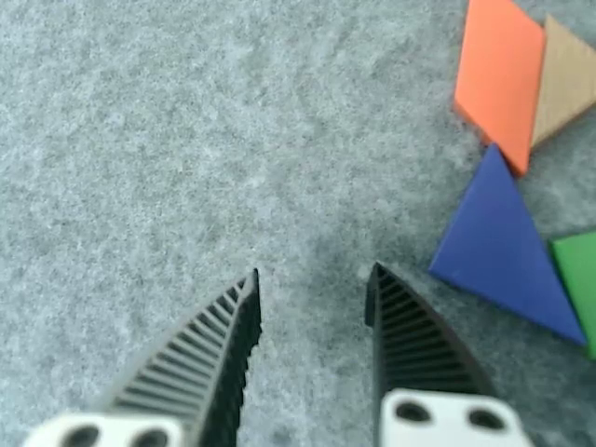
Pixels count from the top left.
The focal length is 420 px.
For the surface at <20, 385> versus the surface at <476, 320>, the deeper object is the surface at <20, 385>.
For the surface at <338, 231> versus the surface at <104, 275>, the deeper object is the surface at <104, 275>.
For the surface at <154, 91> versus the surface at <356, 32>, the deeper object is the surface at <154, 91>.
